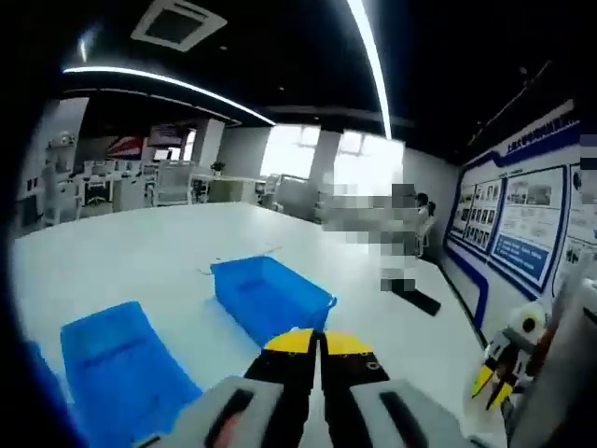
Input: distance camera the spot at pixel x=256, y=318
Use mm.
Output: 219 mm
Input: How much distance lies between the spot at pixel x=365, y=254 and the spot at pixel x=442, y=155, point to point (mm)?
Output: 4730 mm
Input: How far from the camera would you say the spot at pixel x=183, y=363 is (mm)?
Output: 154 mm
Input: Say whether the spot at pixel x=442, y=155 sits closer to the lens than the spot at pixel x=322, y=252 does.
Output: nope
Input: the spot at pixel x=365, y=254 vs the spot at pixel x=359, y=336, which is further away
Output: the spot at pixel x=365, y=254
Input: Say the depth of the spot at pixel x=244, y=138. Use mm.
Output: 5169 mm
